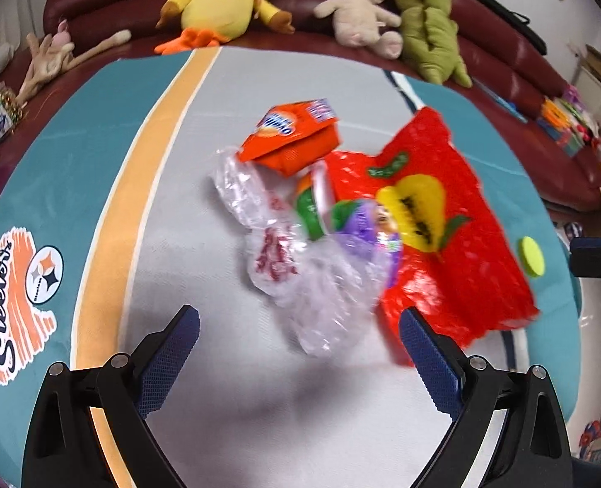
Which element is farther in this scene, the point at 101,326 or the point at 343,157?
the point at 343,157

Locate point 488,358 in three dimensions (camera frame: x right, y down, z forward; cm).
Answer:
(16.7, 10.2, 16.2)

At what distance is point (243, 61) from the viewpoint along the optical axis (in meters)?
0.326

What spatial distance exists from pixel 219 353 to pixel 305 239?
88 mm

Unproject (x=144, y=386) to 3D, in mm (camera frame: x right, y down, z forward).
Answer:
(-47, 44, 58)

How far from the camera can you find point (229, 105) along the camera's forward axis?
10.21 inches

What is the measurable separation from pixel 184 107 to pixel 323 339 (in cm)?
28.9

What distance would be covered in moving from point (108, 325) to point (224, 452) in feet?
0.378

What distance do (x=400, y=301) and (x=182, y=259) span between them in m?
0.156

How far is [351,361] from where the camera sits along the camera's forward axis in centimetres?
15.1

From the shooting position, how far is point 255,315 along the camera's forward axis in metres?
0.157

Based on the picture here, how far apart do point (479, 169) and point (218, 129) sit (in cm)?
35.0

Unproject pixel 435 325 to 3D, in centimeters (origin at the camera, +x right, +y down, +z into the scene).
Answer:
(9.9, 6.0, 16.1)

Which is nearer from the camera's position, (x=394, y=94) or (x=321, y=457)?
(x=321, y=457)

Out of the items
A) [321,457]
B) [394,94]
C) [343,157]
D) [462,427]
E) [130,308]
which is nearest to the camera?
[462,427]

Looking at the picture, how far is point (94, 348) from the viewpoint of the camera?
0.406 ft

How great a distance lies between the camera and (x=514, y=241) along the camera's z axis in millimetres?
237

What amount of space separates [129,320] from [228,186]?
0.115 metres

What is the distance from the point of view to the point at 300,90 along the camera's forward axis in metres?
0.296

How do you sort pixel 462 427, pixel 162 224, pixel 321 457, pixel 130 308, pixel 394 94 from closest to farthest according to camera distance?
pixel 462 427 < pixel 321 457 < pixel 130 308 < pixel 162 224 < pixel 394 94

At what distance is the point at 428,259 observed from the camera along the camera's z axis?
7.43 inches

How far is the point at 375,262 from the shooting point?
0.146 meters
